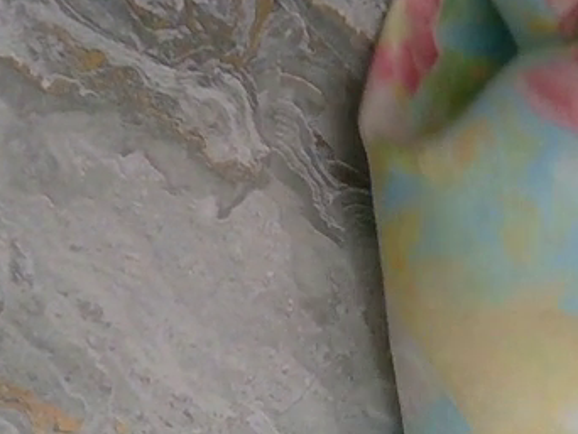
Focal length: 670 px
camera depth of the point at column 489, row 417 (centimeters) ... 17.4
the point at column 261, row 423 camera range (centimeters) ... 18.8
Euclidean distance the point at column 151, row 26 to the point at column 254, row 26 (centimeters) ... 2.9
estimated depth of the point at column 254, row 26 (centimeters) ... 18.1
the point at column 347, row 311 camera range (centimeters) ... 20.1
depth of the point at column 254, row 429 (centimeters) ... 18.6
